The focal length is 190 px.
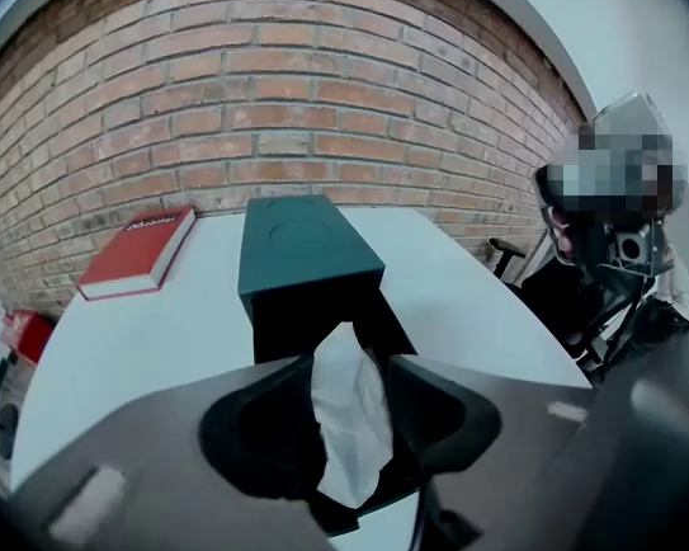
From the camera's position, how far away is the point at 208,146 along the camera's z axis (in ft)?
1.00

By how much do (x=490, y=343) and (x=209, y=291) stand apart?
40.0 cm

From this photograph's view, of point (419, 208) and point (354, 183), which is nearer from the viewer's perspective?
point (354, 183)

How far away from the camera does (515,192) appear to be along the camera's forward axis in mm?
641

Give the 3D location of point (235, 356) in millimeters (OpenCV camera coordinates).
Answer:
(-118, 89, 185)

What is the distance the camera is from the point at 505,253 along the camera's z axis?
31.70 inches

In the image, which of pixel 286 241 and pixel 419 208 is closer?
pixel 286 241

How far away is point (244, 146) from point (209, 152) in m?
0.08

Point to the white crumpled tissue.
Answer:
[352, 422]

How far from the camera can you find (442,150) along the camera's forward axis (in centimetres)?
45.2

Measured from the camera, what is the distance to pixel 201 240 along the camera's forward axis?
0.33 meters

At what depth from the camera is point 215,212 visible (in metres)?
0.40

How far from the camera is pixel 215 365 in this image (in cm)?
17.3

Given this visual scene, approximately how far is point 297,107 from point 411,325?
0.46 metres

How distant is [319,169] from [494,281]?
0.45 m

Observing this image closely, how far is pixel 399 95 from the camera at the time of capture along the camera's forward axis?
0.34 meters

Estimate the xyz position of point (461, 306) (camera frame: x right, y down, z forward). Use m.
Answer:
(0.180, 0.050, 0.268)

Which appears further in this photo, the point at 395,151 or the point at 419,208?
the point at 419,208
